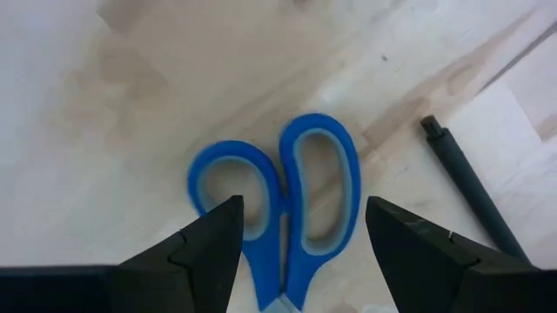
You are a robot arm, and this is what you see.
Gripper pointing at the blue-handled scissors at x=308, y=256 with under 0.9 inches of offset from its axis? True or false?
False.
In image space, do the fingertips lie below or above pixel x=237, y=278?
Above.
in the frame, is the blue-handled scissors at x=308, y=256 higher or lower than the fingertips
Lower.
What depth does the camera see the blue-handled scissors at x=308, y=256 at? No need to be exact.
Approximately 5 inches.
